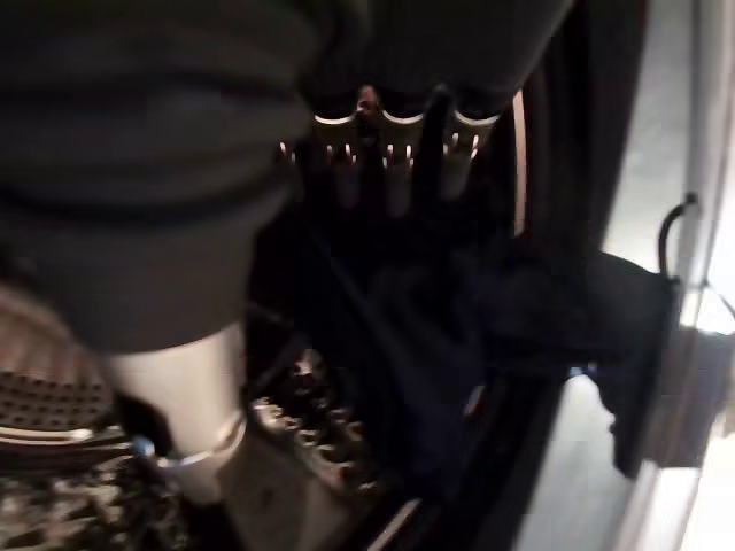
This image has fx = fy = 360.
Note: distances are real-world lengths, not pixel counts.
**What is the direct line distance between the point at <216, 397> and the point at <325, 92>? Round it.**
8 cm

**When you look at this picture and think about how far things are from the camera, which would you say is nearer, the point at <216, 397> or the point at <262, 28>?**
the point at <262, 28>

**Report the depth value at the point at <456, 117>. Round it.**
11 cm

**I want to know how far the point at <262, 28> is from the point at <159, 465>. Round it.**
10 cm

**Out of the point at <159, 465> and the point at <547, 22>, which is closer in?**
the point at <547, 22>

